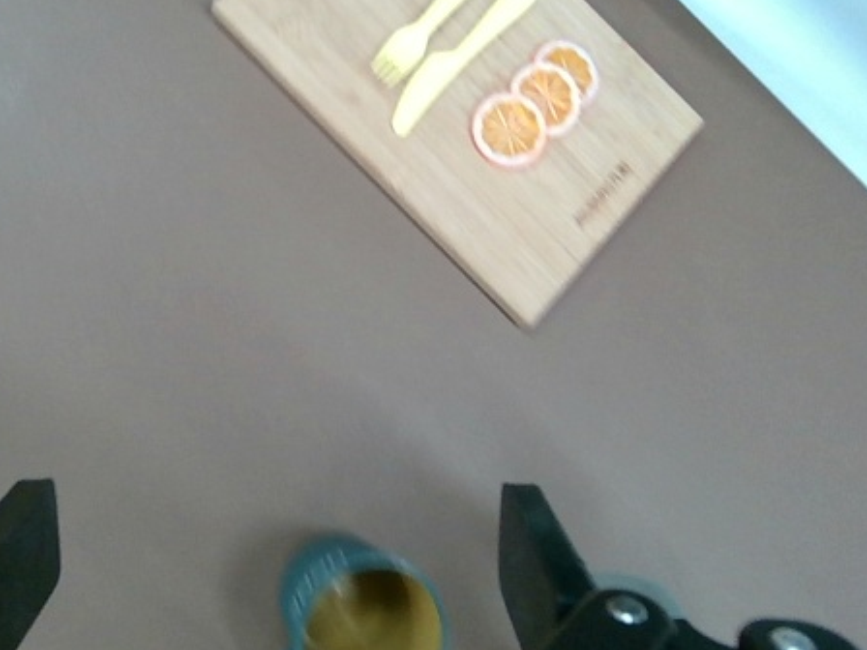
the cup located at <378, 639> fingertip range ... 34 centimeters.
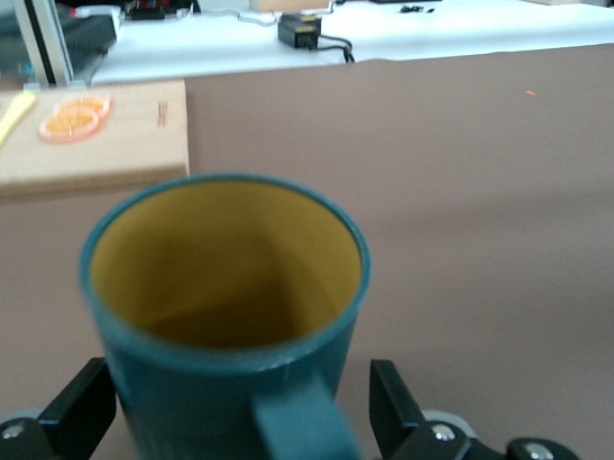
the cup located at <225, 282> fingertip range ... 4 centimeters.
